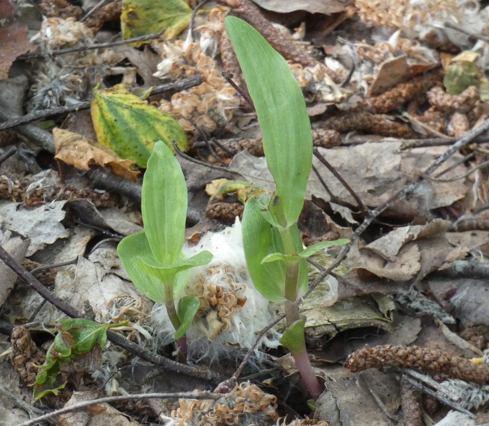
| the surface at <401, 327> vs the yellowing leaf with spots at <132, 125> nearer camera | the surface at <401, 327> |
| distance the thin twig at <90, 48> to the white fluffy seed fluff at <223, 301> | 0.16 metres |
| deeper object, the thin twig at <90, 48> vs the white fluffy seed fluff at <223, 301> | the thin twig |
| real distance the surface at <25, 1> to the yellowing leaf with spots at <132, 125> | 0.10 metres |
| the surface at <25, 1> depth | 0.39 metres |
